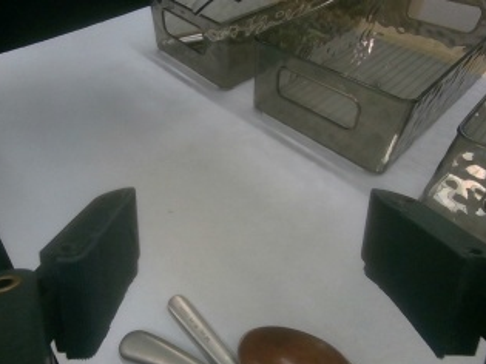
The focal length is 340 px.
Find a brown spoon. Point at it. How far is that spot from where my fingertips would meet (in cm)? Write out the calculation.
Where the fingertips would meet: at (246, 211), depth ≈ 11.2 cm
Brown spoon: at (276, 347), depth ≈ 18.5 cm
Forward = object depth - fingertip depth = 18.5 - 11.2 = 7.3 cm
Right of the fingertips ≈ 2.3 cm
Down from the fingertips ≈ 8.1 cm
Straight-line distance = √(forward² + right² + down²) = √(7.3² + 2.3² + 8.1²) = 11.1 cm
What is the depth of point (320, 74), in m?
0.273
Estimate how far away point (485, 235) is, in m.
0.232
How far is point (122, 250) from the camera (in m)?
0.084
